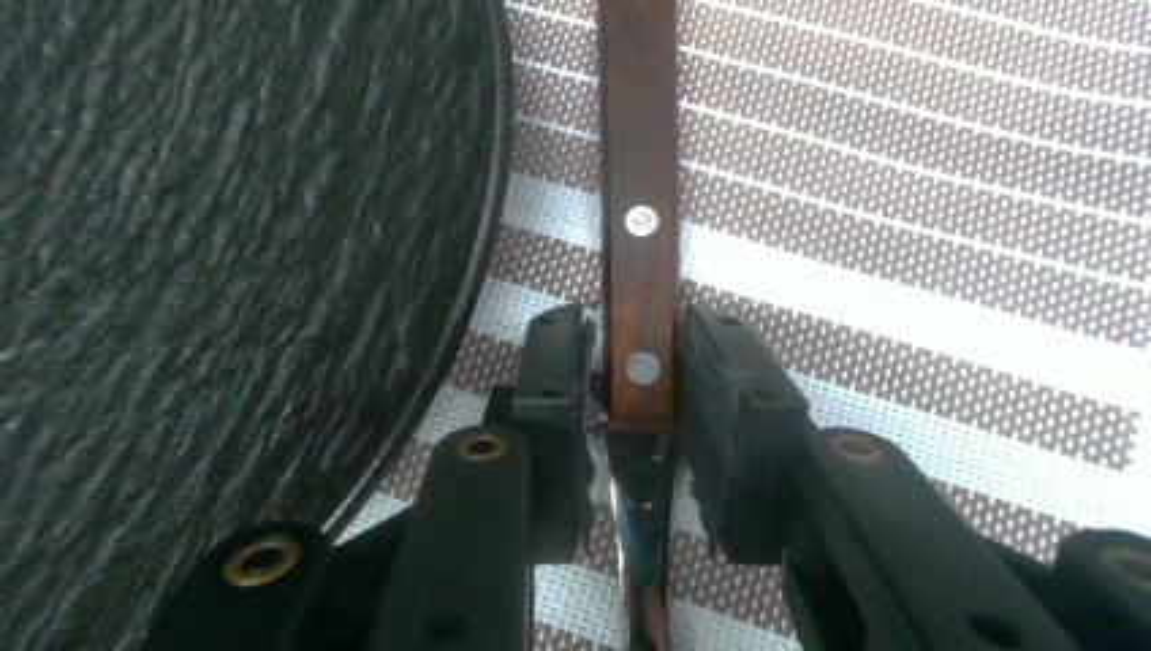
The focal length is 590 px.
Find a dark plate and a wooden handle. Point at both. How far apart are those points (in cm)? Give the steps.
Dark plate: at (256, 145), depth ~ 11.2 cm
Wooden handle: at (628, 47), depth ~ 9.8 cm
Offset in the image plane ~ 7.1 cm
Depth offset = 11.2 - 9.8 = 1.4 cm
Total distance = sqrt(offset in the image plane**2 + depth offset**2) = sqrt(7.1**2 + 1.4**2) = 7.2 cm
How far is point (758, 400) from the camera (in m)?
0.069
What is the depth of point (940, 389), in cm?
10.8
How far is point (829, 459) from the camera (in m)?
0.065
